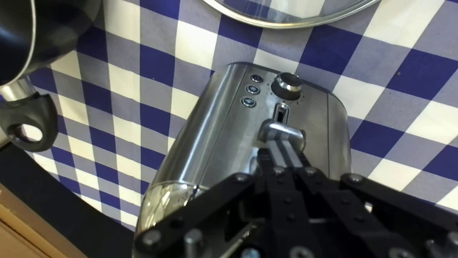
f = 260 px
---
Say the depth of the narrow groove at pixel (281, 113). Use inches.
8.5
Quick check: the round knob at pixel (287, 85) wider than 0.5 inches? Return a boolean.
True
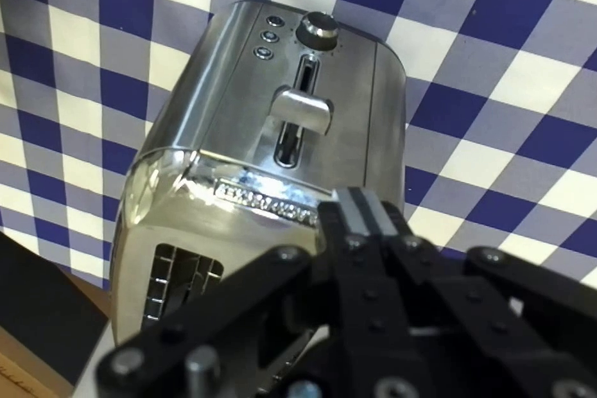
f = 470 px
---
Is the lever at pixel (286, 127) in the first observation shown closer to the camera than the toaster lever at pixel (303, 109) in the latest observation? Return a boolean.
True
